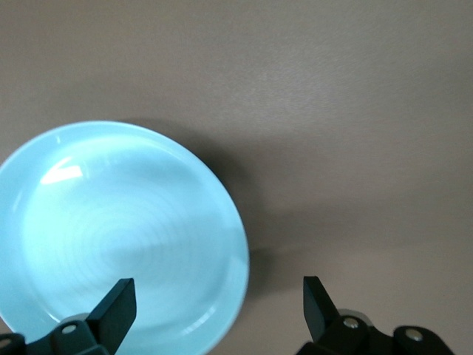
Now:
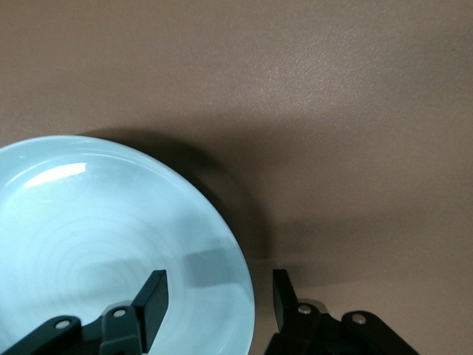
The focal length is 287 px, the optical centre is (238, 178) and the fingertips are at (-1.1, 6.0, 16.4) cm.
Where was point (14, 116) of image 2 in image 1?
[53, 107]
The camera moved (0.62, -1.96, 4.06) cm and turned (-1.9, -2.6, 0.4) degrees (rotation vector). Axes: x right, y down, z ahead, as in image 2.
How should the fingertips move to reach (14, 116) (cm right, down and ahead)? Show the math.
In image 1: (53, 107)
Lens distortion: small
Corrected for the turn = (53, 107) rotated by (1.9, 2.6, -0.4) degrees = (69, 100)
Parallax in x = 69 - 14 = 55 px
Pixels from centre = 69 - 238 = -169 px
Depth = (focal length · move right - pixels from centre · move ahead) / parallax = (287 · 0.62 - (-169) · 4.06) / 55 = (177.94 - (-686.14)) / 55 = 864.08 / 55 = 15.7 cm
Right of the camera = (x - centre x) · depth / focal length = (14 - 238) · 15.7 / 287 = -12.3 cm
Down from the camera = (y - centre y) · depth / focal length = (116 - 178) · 15.7 / 287 = -3.4 cm
Offset = (right, down, depth) - fingertips = (-12.3, -3.4, 15.7) - (-1.1, 6.0, 16.4) = (-11.2, -9.4, -0.7) cm
Between the fingers? no
